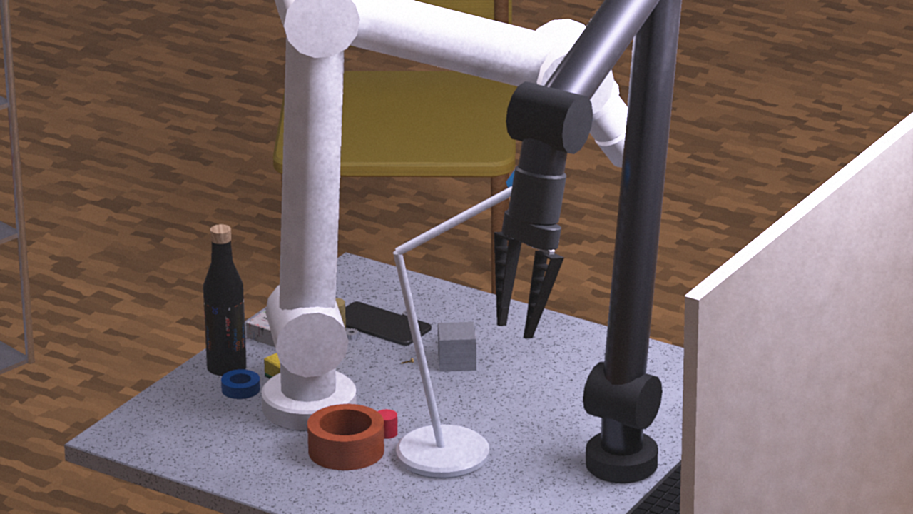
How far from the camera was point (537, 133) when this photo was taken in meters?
4.507

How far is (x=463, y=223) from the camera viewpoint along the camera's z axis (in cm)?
712.4

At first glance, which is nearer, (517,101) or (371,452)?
(517,101)

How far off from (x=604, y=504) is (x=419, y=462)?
275 mm

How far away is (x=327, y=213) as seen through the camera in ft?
16.299

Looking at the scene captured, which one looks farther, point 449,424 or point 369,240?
point 369,240

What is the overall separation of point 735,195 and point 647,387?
7.781 feet

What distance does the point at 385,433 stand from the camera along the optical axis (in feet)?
16.598

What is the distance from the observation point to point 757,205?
282.99 inches

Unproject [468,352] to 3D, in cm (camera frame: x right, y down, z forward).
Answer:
(1.9, 14.2, 523.0)

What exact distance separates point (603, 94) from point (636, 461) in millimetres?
519

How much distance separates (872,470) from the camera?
16.198 feet

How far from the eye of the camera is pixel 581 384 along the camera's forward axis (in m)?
5.204

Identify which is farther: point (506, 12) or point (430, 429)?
point (506, 12)

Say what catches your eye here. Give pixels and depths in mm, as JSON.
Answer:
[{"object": "bottle", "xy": [223, 308], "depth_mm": 5186}, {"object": "cylinder", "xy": [389, 423], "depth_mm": 5053}]

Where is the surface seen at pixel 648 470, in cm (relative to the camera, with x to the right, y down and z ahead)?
(27.1, 30.1, 494.6)

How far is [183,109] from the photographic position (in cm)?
764.2

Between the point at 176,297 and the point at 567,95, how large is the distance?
2458mm
